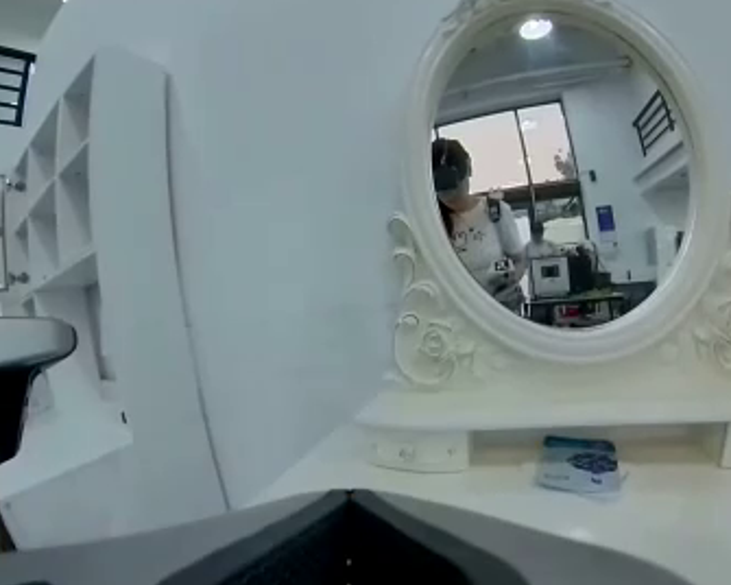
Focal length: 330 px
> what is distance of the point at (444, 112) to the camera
22 inches
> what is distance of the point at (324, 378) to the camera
28 inches
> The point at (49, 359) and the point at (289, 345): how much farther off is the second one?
24 inches
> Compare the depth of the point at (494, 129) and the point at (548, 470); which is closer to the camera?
the point at (548, 470)
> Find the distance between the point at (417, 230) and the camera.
22 inches
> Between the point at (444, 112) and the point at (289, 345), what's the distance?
23 inches
